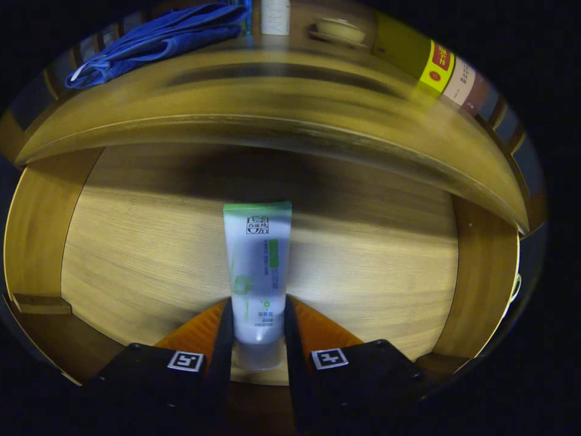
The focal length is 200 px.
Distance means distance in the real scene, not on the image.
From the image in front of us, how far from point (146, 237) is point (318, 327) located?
0.515 feet

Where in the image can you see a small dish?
(341, 30)

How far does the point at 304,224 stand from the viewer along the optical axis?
0.504 ft

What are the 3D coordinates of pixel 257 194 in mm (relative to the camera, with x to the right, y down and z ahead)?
(-27, -22, 157)

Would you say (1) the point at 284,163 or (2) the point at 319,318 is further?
(1) the point at 284,163

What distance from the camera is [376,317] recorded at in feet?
0.445

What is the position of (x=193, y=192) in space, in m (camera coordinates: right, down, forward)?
(-0.082, -0.025, 0.152)

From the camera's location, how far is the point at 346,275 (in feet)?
0.475

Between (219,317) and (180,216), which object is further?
(180,216)

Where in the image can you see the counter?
(290,91)

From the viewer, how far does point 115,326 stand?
0.100 metres

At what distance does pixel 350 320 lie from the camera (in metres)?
0.133

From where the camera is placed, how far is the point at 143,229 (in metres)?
0.136

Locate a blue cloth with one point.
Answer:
(157, 39)

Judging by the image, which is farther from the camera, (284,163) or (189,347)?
(284,163)

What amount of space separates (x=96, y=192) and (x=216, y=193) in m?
0.163

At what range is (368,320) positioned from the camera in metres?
0.134

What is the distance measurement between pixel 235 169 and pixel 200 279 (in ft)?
0.361

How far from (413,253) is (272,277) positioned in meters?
0.139

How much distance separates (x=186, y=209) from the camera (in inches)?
5.79

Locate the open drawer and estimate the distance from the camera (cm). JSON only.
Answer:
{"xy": [138, 255], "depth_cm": 12.8}
